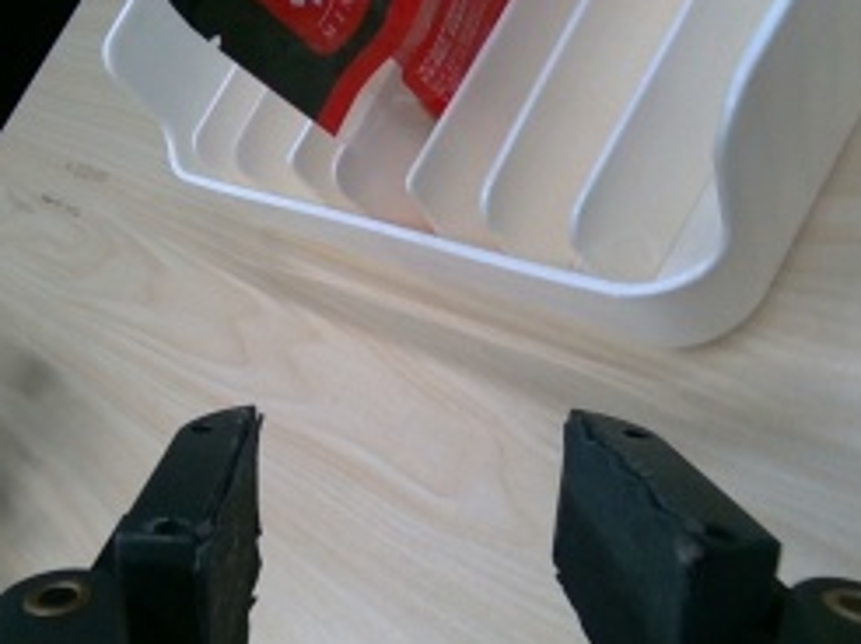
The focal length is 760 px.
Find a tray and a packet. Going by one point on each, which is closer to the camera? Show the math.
Tray: at (719, 253), depth ~ 16.5 cm
Packet: at (383, 43), depth ~ 19.1 cm
Depths: 16.5 < 19.1
Closer: tray
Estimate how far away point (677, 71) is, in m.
0.185
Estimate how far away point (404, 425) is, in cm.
26.0
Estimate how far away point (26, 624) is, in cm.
6.5
